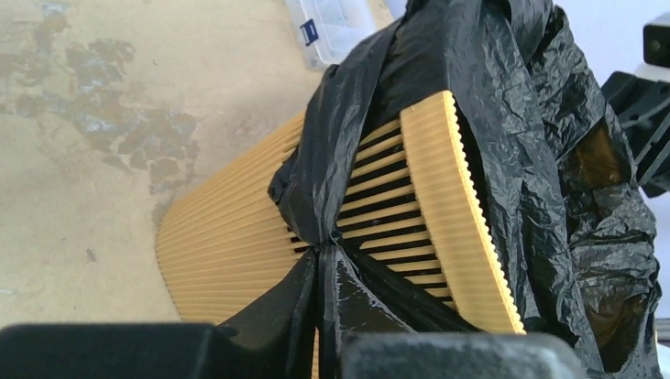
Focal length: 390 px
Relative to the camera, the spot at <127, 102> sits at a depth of 35.4 centimetres.
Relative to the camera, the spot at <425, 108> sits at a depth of 13.0 centimetres.
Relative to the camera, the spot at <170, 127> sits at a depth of 37.7 centimetres.
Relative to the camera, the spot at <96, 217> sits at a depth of 31.6 centimetres.
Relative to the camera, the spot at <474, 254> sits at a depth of 12.0 centimetres.
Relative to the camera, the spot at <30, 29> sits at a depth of 31.5 centimetres.
